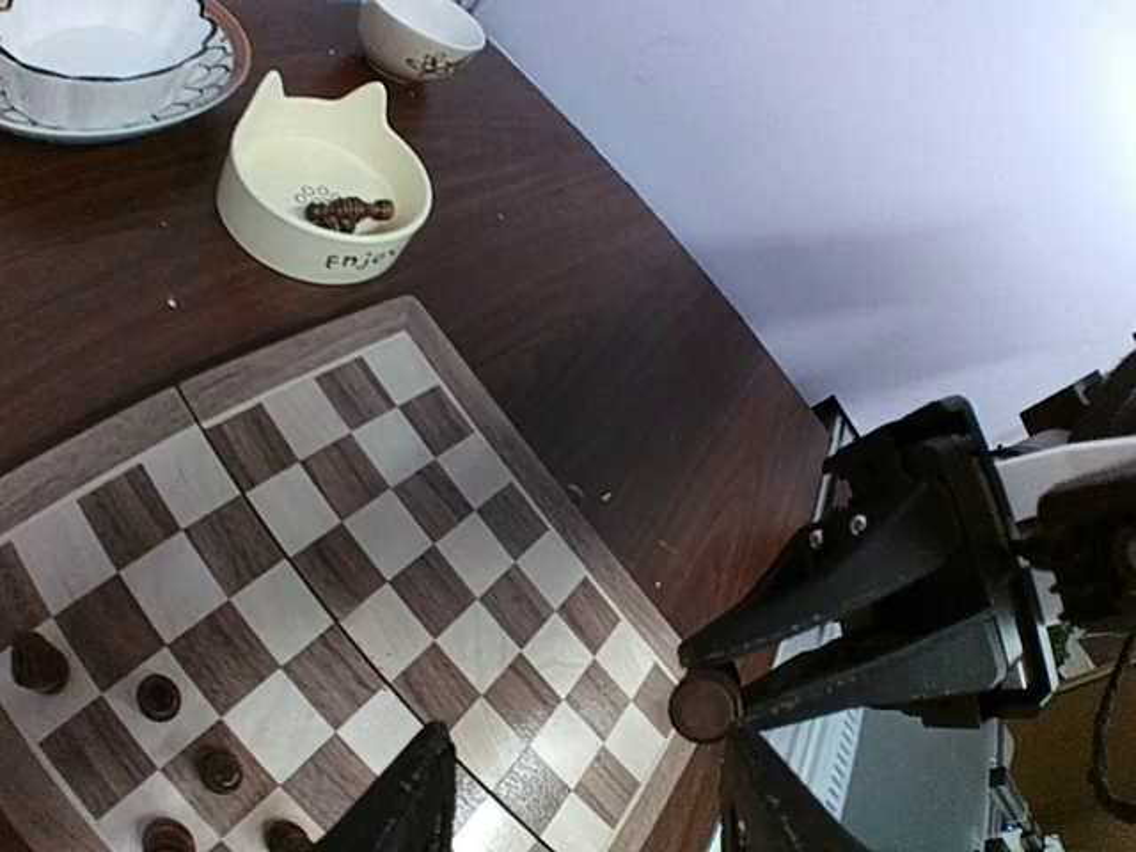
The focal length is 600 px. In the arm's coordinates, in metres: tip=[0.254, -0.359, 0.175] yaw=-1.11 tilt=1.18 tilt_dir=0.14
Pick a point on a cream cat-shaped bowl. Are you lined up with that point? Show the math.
Cream cat-shaped bowl: pixel (302, 151)
Spot straight below the gripper: (352, 775)
Offset right in the picture ≈ -0.122 m
Offset up in the picture ≈ 0.324 m
Picture right, in the arm's axes = (cos(yaw), sin(yaw)) = (cos(-1.11), sin(-1.11)) = (0.445, -0.896)
Picture up, in the arm's axes = (-sin(yaw), cos(yaw)) = (0.896, 0.445)
Move = offset right * picture right + offset up * picture up = -0.122 * (0.445, -0.896) + 0.324 * (0.896, 0.445) = (0.236, 0.253) m
Goal = tip + move = (0.254, -0.359) + (0.236, 0.253) = (0.490, -0.106) m
Distance to move = sqrt(0.236^2 + 0.253^2) = 0.346 m
Lined up (within 0.02 m)? 0.346 >= 0.02, so no
